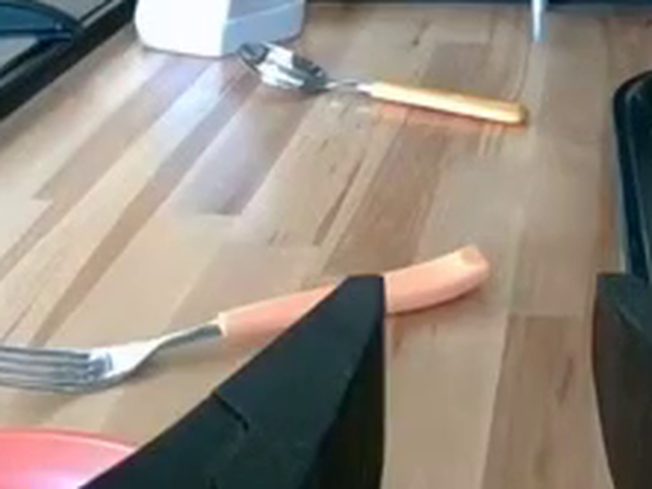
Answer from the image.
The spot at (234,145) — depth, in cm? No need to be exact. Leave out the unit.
54
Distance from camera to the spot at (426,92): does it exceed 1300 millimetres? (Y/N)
N.
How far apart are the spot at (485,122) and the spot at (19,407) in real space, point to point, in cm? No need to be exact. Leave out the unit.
29
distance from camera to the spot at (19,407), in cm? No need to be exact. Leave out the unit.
37
